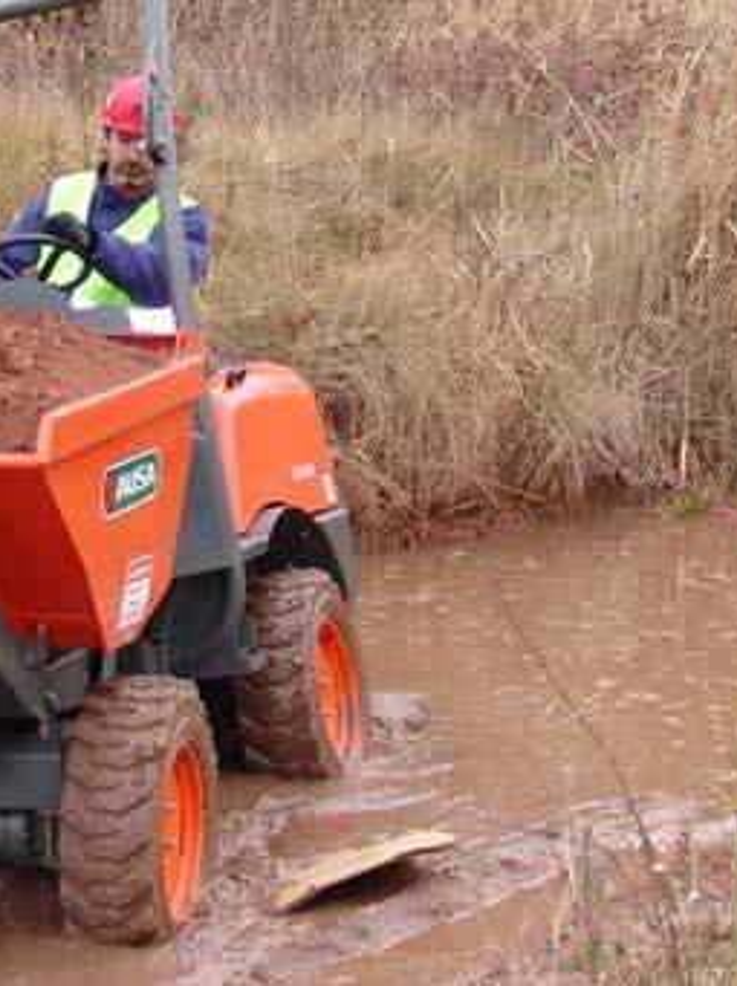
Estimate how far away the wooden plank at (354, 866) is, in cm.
517.4
